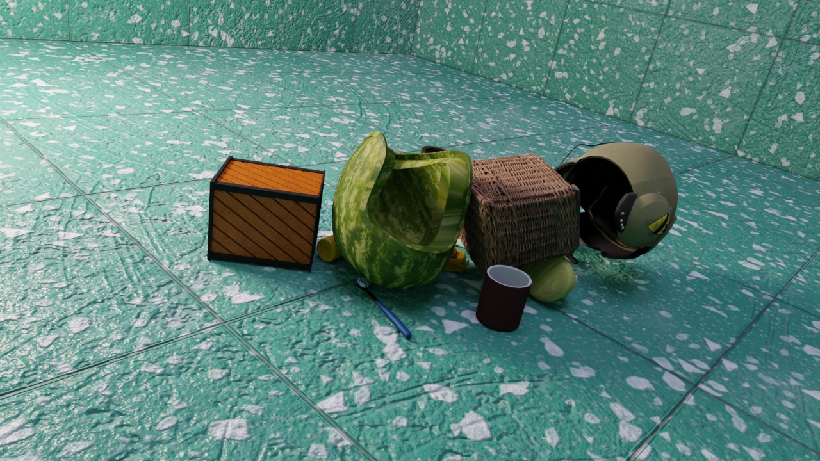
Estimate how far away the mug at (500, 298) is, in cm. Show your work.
Edges: (512, 266), (493, 329)
Actual size across the line of sight ~ 10.8 cm
Apparent size = sqrt((512 - 493)**2 + (329 - 266)**2) = 66 px
Focal length ~ 590 px
Distance from the camera = focal length * actual size / apparent size = 590 * 10.8 / 66 = 96.5 cm
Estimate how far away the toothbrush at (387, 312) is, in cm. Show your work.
Edges: (358, 278), (411, 337)
Actual size across the line of sight ~ 12.6 cm
Apparent size = sqrt((411 - 358)**2 + (337 - 278)**2) = 79 px
Distance from the camera = focal length * actual size / apparent size = 590 * 12.6 / 79 = 94.1 cm
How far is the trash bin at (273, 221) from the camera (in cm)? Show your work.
Edges: (208, 206), (319, 220)
Actual size across the line of sight ~ 19.4 cm
Apparent size = sqrt((319 - 208)**2 + (220 - 206)**2) = 112 px
Distance from the camera = focal length * actual size / apparent size = 590 * 19.4 / 112 = 102.2 cm
